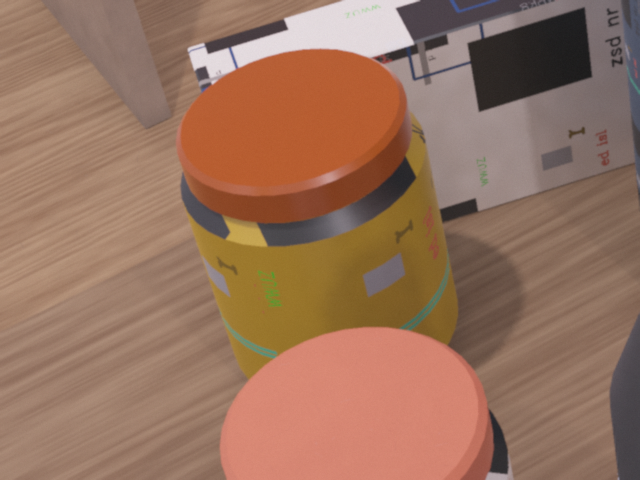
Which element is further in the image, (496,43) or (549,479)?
(496,43)

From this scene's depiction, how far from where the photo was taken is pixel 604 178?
0.60 m

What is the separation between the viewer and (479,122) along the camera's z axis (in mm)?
569

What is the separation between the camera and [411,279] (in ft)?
1.66

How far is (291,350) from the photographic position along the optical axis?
0.40 m

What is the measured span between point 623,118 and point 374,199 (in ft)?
0.47

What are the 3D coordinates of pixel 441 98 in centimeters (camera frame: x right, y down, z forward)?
(4.4, -5.1, 55.8)

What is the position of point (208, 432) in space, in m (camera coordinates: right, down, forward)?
(-0.039, 0.067, 0.537)

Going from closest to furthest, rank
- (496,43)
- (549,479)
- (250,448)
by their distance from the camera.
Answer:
1. (250,448)
2. (549,479)
3. (496,43)

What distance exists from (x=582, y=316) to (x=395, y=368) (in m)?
0.17

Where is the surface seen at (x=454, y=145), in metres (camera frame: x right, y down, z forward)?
(0.050, -0.035, 0.573)

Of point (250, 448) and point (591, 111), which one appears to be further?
point (591, 111)

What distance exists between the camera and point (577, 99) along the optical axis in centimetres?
57.3

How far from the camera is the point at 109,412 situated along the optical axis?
1.820 feet

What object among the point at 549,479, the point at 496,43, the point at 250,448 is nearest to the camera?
the point at 250,448

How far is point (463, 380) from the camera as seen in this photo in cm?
38.0

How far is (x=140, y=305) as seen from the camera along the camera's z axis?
1.952 ft

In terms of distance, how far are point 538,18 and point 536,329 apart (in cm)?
11.0

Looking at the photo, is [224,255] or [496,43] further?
[496,43]

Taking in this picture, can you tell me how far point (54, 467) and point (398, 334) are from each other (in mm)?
191

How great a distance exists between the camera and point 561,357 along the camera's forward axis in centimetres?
53.0
